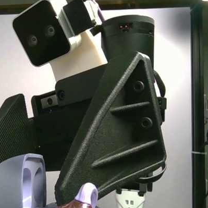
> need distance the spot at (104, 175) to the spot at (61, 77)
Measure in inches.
3.9 in
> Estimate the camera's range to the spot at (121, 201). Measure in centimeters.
48.8 cm
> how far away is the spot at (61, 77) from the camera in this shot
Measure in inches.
7.2 in
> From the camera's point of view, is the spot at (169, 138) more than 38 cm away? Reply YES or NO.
YES
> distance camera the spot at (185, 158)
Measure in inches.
31.3 in
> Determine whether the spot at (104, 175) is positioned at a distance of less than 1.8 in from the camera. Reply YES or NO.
NO
